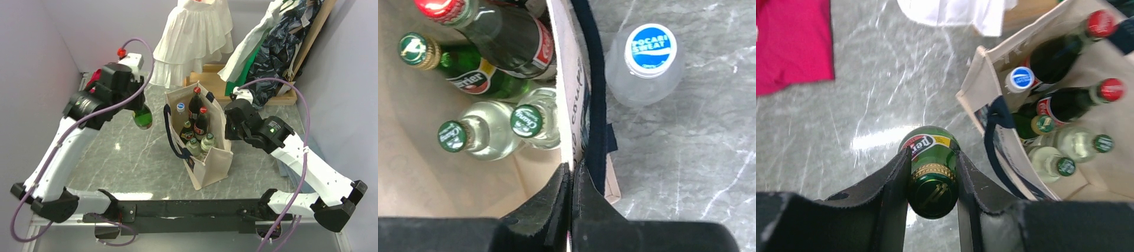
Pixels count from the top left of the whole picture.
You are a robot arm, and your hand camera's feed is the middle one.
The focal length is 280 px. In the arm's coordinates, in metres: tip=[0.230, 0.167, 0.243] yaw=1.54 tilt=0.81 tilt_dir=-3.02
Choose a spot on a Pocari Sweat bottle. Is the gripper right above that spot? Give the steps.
Pocari Sweat bottle: at (647, 61)
Spot straight below the gripper: (606, 136)
Gap right in the image: about 0.039 m
Gap up in the image: about 0.061 m
Image right, in the arm's axes = (cos(yaw), sin(yaw)) = (cos(1.54), sin(1.54)) = (0.031, 1.000)
Image up, in the arm's axes = (-sin(yaw), cos(yaw)) = (-1.000, 0.031)
Move = gap right * image right + gap up * image up = 0.039 * (0.031, 1.000) + 0.061 * (-1.000, 0.031) = (-0.060, 0.041) m
Goal = tip + move = (0.230, 0.167) + (-0.060, 0.041) = (0.170, 0.208) m
Length of the move = sqrt((-0.060)^2 + 0.041^2) = 0.073 m
Lined up (within 0.02 m)? 0.073 >= 0.02, so no
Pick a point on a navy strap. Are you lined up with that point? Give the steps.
Navy strap: at (595, 102)
Spot straight below the gripper: (606, 136)
Gap right in the image: about 0.000 m
Gap up in the image: about 0.040 m
Image right, in the arm's axes = (cos(yaw), sin(yaw)) = (cos(1.54), sin(1.54)) = (0.031, 1.000)
Image up, in the arm's axes = (-sin(yaw), cos(yaw)) = (-1.000, 0.031)
Move = gap right * image right + gap up * image up = 0.000 * (0.031, 1.000) + 0.040 * (-1.000, 0.031) = (-0.040, 0.001) m
Goal = tip + move = (0.230, 0.167) + (-0.040, 0.001) = (0.190, 0.168) m
Length of the move = sqrt((-0.040)^2 + 0.001^2) = 0.040 m
Lined up (within 0.02 m)? 0.040 >= 0.02, so no
